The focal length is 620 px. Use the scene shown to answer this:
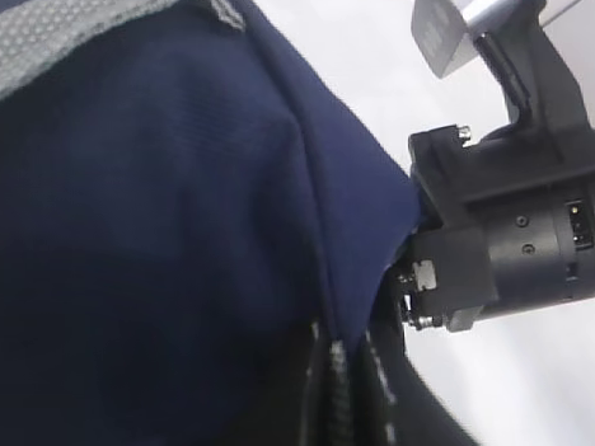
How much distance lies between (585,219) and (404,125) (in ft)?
1.292

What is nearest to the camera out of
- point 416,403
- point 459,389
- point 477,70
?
point 416,403

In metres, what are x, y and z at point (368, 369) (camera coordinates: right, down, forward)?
(0.011, 0.023, 0.097)

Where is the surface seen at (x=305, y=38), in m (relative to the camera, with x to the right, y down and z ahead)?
(0.007, -0.164, 0.553)

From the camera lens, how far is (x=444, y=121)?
0.645m

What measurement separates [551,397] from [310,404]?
550 millimetres

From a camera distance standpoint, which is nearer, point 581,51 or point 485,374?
point 485,374

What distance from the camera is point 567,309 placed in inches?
25.50

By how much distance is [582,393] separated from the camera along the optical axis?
0.604 metres

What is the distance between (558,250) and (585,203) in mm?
19

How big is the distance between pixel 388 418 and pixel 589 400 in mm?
607

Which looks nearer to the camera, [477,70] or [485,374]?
[485,374]

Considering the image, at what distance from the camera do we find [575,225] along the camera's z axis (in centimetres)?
21.4

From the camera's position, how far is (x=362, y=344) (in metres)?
0.104

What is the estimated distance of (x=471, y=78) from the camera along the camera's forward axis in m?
0.718

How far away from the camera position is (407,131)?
1.950 feet

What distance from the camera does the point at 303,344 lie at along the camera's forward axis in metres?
0.105

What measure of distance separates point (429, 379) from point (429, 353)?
0.067 feet

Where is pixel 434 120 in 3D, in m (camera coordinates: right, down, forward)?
(0.140, -0.106, 0.632)

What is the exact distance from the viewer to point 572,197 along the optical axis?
0.214 m

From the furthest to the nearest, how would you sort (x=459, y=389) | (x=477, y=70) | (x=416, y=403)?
(x=477, y=70), (x=459, y=389), (x=416, y=403)

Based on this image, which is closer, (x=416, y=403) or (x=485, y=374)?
(x=416, y=403)

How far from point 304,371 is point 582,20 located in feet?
2.727
